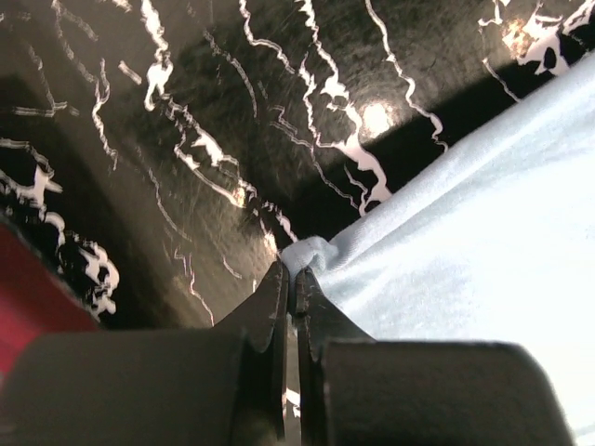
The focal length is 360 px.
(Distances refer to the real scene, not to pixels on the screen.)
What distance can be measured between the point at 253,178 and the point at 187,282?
7.0 centimetres

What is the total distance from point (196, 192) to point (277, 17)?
0.09 m

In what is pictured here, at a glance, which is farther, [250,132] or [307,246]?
[250,132]

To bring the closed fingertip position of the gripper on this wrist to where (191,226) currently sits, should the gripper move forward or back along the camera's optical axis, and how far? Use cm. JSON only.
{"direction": "forward", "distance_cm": 4.0}

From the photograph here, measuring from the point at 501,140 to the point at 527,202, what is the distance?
4.1 cm

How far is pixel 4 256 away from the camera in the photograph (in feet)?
0.50

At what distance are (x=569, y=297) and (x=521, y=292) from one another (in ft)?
0.10

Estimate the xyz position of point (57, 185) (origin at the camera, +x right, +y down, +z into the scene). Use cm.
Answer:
(-12.1, -2.1, 17.9)

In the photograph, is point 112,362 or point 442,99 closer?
point 112,362

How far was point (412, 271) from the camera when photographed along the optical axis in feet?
0.68

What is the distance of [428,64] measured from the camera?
0.17 m

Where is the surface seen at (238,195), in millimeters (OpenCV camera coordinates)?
(-31, -16, 185)

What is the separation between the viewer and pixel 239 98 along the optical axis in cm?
16.9

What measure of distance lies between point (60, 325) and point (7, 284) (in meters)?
0.03

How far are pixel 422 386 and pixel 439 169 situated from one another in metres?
0.16

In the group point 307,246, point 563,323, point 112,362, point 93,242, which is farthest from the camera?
point 563,323

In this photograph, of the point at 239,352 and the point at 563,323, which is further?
the point at 563,323

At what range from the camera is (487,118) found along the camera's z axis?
6.95 inches

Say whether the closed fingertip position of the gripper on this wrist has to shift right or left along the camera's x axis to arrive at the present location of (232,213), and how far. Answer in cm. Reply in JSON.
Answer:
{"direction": "left", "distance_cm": 3.2}

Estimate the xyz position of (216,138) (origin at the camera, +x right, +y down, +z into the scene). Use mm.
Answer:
(-40, -42, 175)

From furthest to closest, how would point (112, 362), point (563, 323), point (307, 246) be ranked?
point (563, 323) → point (307, 246) → point (112, 362)

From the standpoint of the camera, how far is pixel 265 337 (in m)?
0.07

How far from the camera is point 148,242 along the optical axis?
0.19 meters

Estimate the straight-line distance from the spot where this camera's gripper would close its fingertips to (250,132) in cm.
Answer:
7.3

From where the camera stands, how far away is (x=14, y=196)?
180 millimetres

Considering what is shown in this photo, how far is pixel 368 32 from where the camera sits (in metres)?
0.16

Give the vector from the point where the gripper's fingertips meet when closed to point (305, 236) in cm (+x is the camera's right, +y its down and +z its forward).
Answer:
(0.5, -1.4, 4.5)
